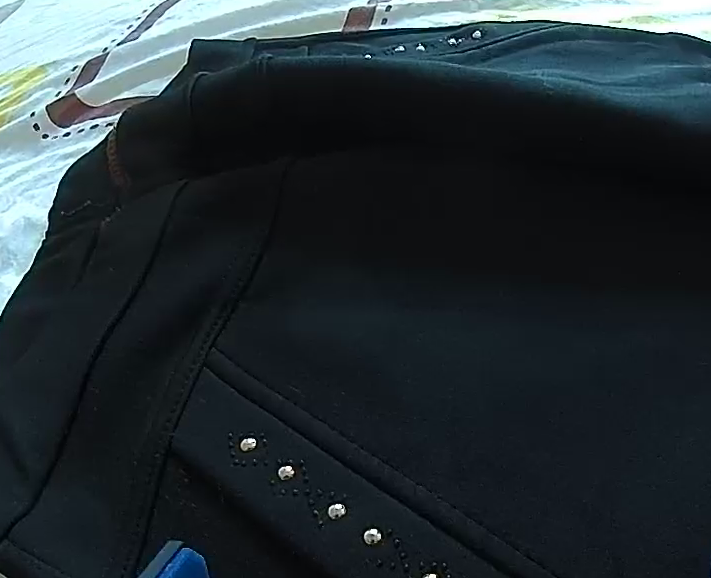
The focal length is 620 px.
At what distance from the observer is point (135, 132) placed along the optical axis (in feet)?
0.84

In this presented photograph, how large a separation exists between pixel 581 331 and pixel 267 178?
0.13 m

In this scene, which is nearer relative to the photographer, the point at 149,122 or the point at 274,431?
the point at 274,431

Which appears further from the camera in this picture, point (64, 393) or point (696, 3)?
point (696, 3)

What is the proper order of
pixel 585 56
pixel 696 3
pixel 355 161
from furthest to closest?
pixel 696 3 → pixel 585 56 → pixel 355 161

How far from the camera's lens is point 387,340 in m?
0.19

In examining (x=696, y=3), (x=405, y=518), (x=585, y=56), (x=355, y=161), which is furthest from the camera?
(x=696, y=3)

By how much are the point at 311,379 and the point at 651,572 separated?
108 millimetres

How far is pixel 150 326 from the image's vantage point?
19.8cm

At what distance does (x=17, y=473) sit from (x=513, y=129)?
0.21 metres

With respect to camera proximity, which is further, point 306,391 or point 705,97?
point 705,97

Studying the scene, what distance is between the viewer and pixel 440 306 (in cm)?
19.2

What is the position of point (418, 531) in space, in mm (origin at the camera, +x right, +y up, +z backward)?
(15, -59, -143)

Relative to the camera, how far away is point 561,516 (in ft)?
0.46

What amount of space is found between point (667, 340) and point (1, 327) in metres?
0.24

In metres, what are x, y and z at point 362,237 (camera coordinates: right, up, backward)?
(0.002, 0.018, -0.216)

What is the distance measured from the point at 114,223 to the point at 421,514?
167mm

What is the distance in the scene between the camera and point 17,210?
28.5 centimetres

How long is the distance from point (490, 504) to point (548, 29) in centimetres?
26.3

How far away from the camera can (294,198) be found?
229 mm

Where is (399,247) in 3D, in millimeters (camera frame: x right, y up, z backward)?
(15, 14, -211)

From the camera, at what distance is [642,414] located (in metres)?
0.16

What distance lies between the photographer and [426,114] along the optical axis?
226 millimetres
